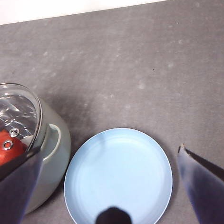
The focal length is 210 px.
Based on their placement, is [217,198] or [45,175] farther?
[45,175]

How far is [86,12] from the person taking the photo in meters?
0.770

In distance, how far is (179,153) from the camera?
13.2cm

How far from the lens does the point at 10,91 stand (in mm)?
431

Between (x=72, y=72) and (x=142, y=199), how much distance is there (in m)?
0.394

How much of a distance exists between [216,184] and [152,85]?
42.4 cm

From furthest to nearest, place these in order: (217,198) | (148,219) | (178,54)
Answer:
(178,54) > (148,219) > (217,198)

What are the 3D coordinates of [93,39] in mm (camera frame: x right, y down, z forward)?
(-56, -225, 665)

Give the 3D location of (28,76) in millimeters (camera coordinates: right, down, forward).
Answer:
(-259, -110, 662)

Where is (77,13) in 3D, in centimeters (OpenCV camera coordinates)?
(-12.6, -35.7, 78.0)

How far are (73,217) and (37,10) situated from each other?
2.477ft

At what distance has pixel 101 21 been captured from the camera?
0.708 meters

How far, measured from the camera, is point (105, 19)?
0.708 m

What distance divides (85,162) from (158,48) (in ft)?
1.137

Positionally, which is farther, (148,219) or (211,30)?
(211,30)

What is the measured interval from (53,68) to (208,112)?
1.476 feet

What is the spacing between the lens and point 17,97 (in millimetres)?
431

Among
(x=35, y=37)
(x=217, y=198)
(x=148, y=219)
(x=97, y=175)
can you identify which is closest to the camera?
(x=217, y=198)

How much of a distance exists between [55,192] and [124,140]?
173mm

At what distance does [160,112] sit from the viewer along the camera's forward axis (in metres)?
0.458

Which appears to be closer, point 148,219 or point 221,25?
point 148,219

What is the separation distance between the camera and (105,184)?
0.407 metres

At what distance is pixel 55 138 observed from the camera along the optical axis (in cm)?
37.3
